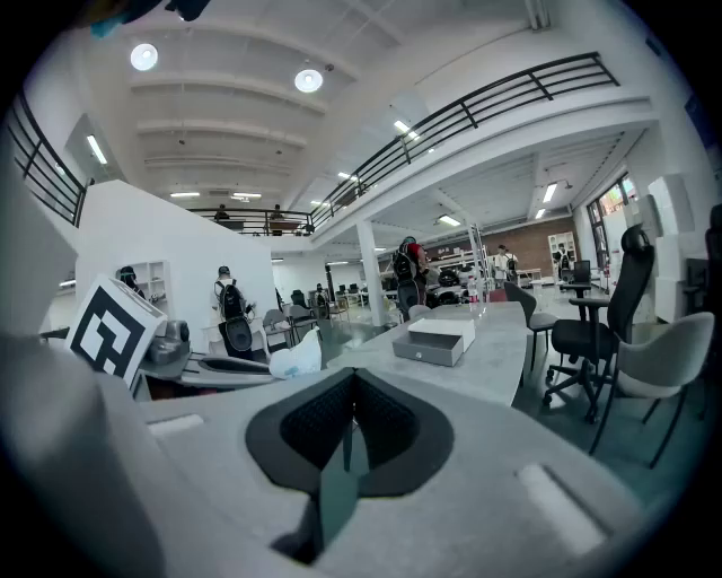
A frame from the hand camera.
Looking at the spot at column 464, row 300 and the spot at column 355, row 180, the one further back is the spot at column 355, row 180.
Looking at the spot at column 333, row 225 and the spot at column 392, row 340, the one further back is the spot at column 333, row 225.
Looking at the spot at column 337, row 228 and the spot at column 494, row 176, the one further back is the spot at column 337, row 228.
